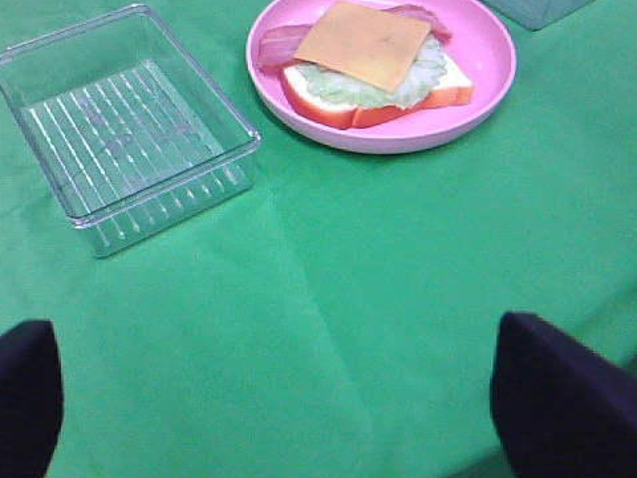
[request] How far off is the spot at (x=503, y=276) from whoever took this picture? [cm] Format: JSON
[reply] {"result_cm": 42.8}
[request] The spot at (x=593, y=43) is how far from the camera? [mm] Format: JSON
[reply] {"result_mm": 571}
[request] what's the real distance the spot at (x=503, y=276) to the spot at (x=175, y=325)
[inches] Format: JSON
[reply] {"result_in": 8.2}
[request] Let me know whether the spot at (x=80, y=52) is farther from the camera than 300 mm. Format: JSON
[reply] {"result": true}
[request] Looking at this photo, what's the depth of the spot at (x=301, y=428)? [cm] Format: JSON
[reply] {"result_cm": 36.6}
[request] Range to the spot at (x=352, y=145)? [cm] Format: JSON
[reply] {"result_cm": 46.9}
